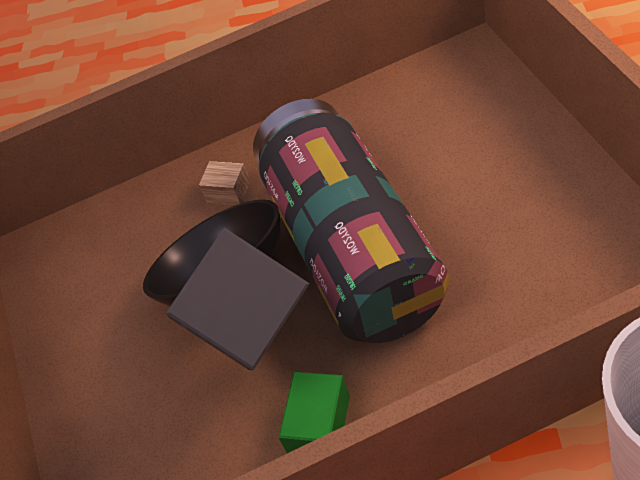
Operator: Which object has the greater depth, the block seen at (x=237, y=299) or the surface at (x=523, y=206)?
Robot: surface at (x=523, y=206)
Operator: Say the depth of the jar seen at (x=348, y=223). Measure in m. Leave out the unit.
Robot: 0.469
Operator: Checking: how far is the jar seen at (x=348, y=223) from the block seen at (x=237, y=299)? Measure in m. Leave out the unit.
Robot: 0.078
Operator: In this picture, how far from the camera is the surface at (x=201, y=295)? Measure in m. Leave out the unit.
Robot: 0.425
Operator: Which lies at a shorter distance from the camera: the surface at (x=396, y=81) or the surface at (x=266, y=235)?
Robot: surface at (x=266, y=235)
